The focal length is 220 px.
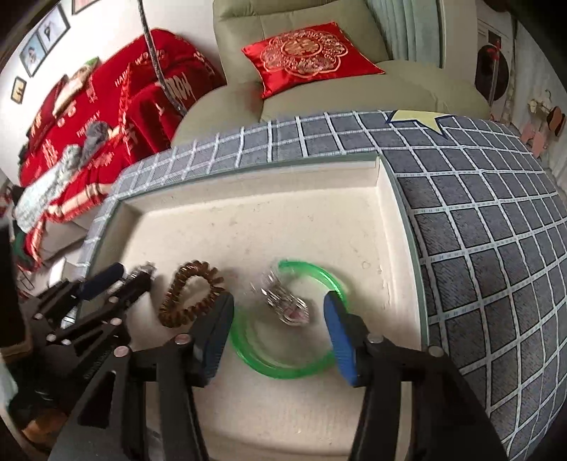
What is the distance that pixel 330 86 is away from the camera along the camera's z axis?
0.488m

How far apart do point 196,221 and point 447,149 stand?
0.287 m

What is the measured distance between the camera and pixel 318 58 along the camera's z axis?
50.6 cm

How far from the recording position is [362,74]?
0.490m

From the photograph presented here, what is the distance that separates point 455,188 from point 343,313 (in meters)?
0.171

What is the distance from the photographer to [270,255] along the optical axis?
0.528 ft

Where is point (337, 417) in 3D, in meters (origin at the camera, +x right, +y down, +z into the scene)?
(0.035, 0.104, 0.095)

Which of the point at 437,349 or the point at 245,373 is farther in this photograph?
the point at 245,373

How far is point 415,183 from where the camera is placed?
165 millimetres

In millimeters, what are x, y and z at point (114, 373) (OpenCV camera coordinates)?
(-58, 47, 50)

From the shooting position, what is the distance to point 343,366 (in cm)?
7.5

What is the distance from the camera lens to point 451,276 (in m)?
0.118

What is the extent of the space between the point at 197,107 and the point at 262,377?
69.5 centimetres

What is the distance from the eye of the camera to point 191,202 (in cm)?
21.1

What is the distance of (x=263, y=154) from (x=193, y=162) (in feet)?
0.343

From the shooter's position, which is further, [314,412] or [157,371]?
[314,412]

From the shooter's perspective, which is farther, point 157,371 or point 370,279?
point 370,279
